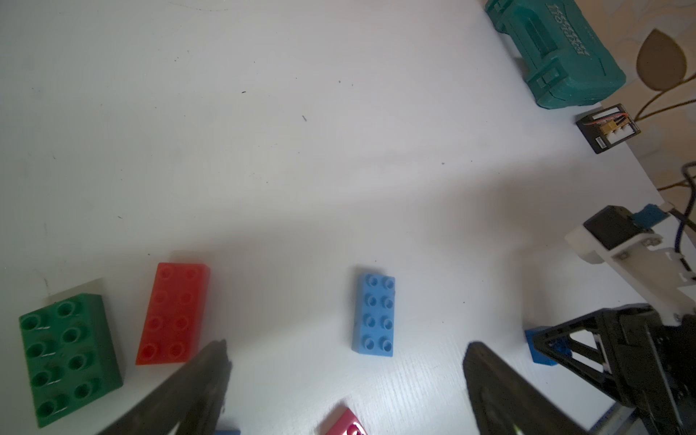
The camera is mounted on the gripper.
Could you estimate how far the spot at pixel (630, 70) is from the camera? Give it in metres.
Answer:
0.498 m
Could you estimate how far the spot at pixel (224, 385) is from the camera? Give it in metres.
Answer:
0.094 m
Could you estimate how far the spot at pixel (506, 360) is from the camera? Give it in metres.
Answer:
0.257 m
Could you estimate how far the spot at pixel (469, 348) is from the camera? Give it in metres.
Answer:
0.094 m
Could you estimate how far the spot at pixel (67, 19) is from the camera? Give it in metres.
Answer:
0.238 m
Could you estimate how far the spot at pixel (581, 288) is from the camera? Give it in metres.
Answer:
0.320 m
